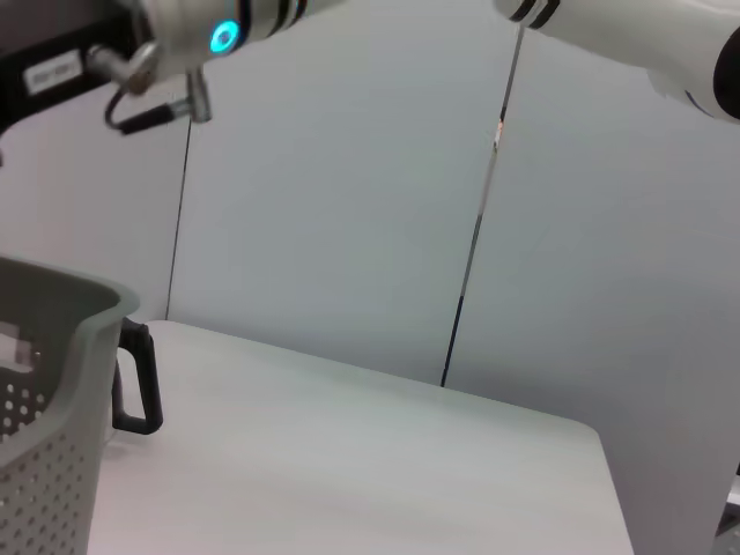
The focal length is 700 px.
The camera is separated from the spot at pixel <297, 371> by 839 millimetres.
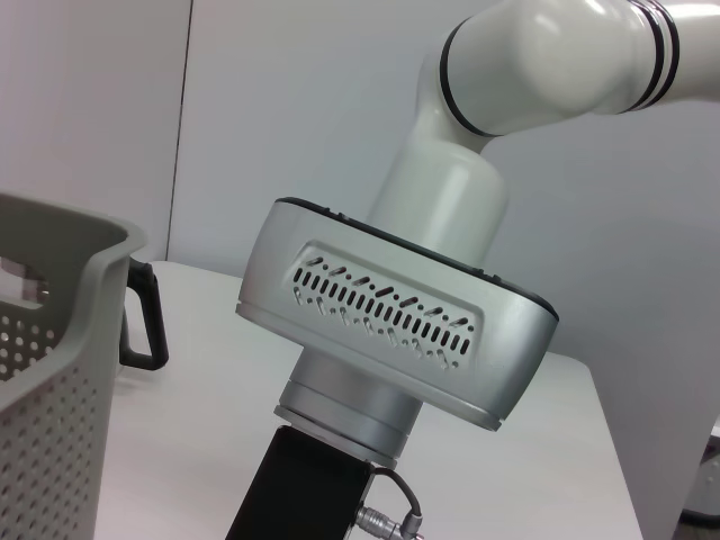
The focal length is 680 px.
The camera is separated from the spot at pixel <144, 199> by 875 millimetres.
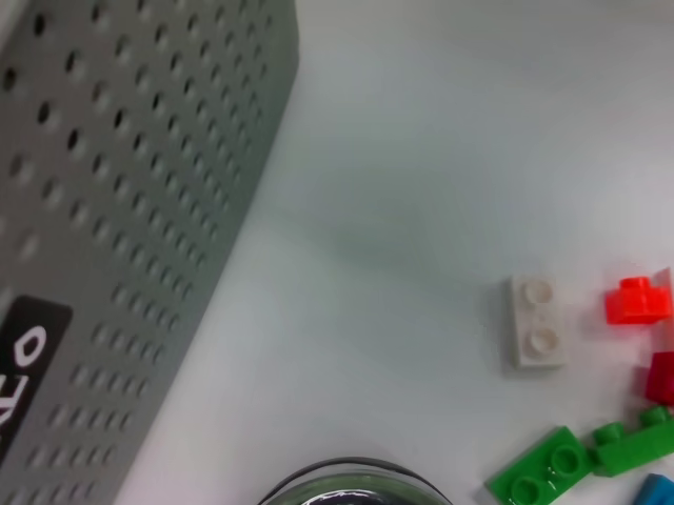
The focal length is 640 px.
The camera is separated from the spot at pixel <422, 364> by 219 millimetres.
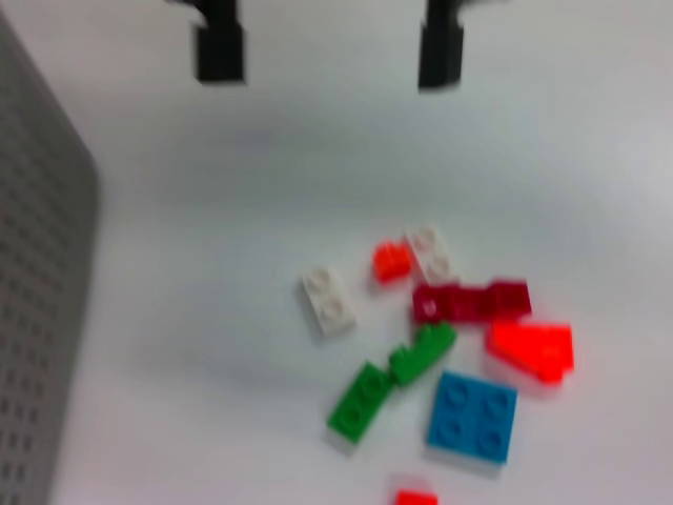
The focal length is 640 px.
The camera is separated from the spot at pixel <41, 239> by 244 millimetres.
